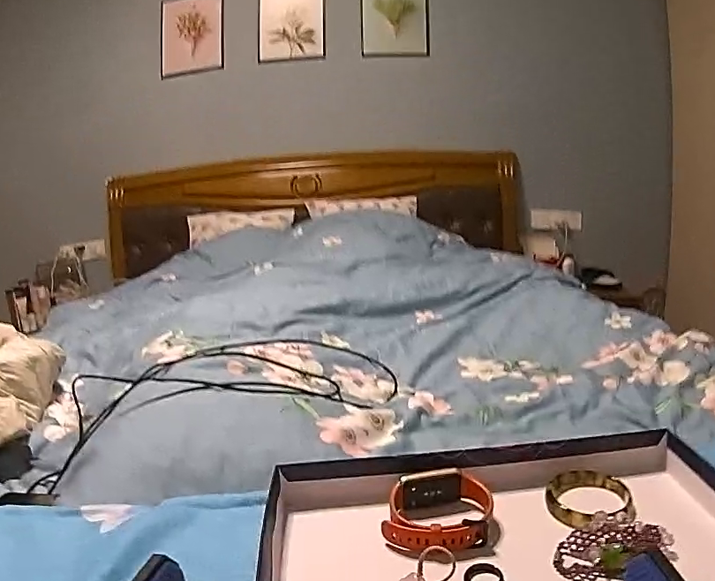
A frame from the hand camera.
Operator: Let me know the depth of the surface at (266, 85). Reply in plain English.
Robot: The surface at (266, 85) appears at a camera distance of 90.7 inches.
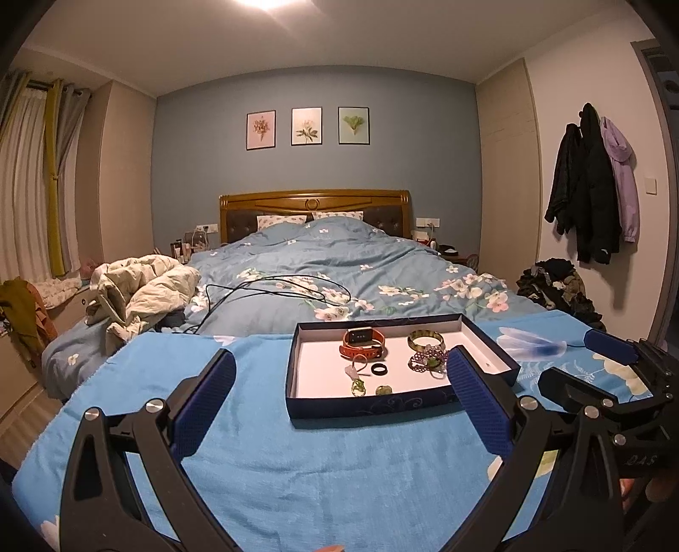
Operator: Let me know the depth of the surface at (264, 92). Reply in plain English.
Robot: The surface at (264, 92) appears at a camera distance of 81.8 inches.
